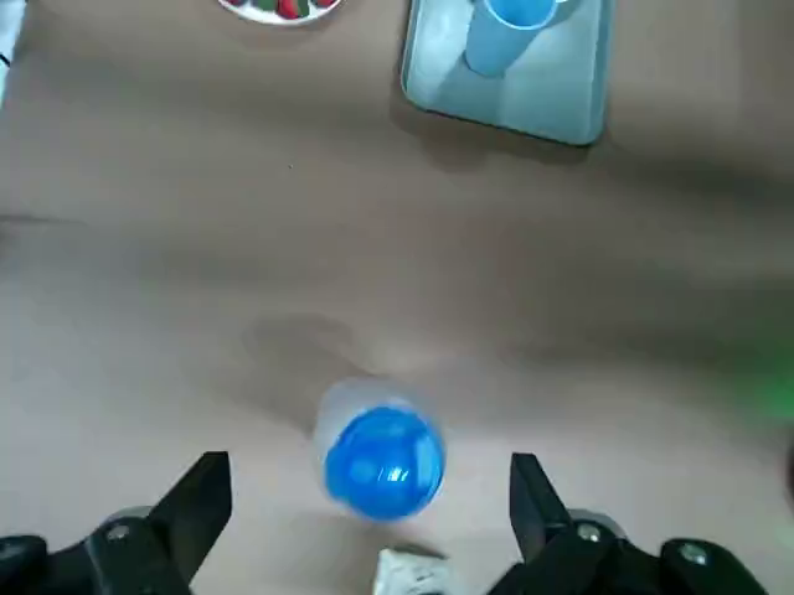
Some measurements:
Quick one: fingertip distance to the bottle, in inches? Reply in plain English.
I'd put it at 4.4 inches.
